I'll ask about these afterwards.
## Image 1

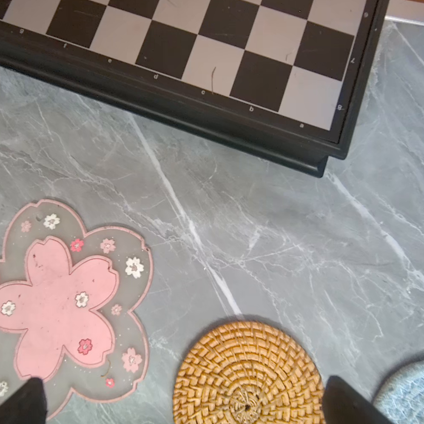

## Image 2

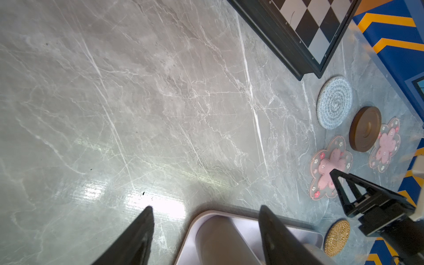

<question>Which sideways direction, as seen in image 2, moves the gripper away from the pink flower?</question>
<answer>left</answer>
